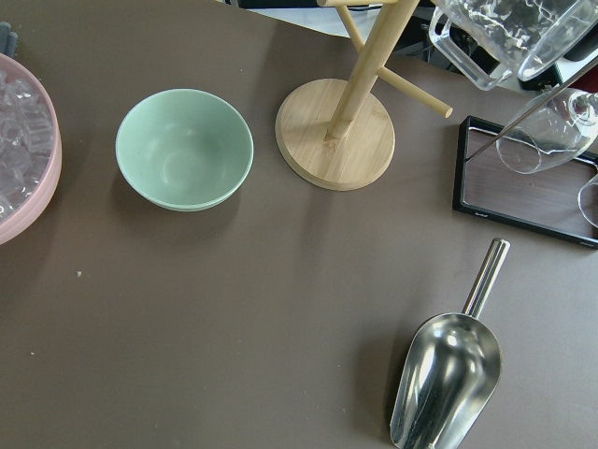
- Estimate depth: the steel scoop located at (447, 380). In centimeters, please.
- 44.5 centimeters.
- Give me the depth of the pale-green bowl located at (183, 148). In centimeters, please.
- 48.1 centimeters.
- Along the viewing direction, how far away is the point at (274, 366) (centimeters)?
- 43.6 centimeters.
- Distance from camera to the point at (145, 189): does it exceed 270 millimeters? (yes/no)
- Yes.
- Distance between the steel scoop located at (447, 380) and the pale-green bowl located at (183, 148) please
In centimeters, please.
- 37.5 centimeters.
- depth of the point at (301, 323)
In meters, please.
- 0.456 meters.
